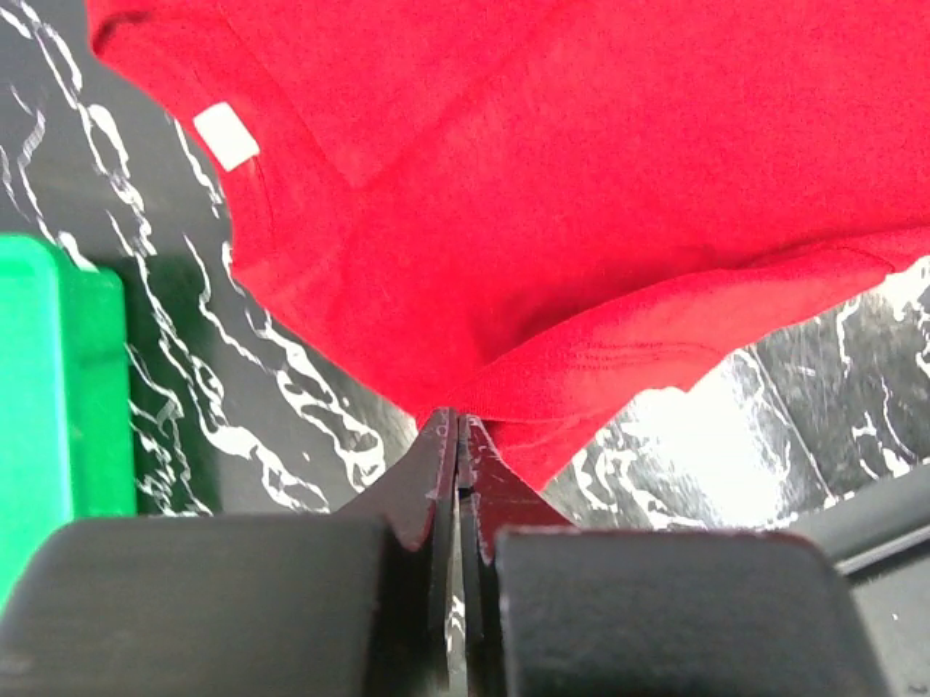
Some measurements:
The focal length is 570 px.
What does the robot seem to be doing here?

It seems to be handling or folding a piece of red fabric on a dark marbled surface.

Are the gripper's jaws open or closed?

Closed, or very nearly so

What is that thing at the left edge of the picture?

It is a bright green object that looks like a plastic bin or tray.

How far is the small white label at 227,134 from me, looking through this camera?

About 28.9 cm.

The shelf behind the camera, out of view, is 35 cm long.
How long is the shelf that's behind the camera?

35 cm

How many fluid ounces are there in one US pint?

16 fluid ounces

